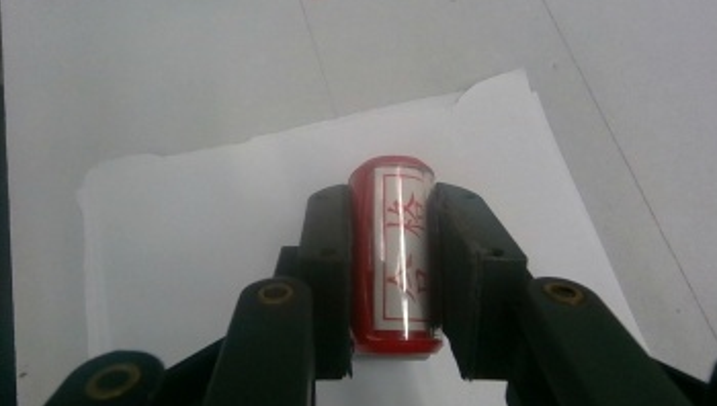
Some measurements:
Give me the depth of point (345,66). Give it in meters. 0.159 m.
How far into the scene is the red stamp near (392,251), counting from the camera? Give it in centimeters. 9.0 cm.
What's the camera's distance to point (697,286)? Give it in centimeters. 14.0 cm.
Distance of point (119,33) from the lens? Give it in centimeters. 15.7 cm.
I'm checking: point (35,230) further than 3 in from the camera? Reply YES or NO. YES.
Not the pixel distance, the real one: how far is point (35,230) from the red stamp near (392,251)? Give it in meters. 0.115 m.
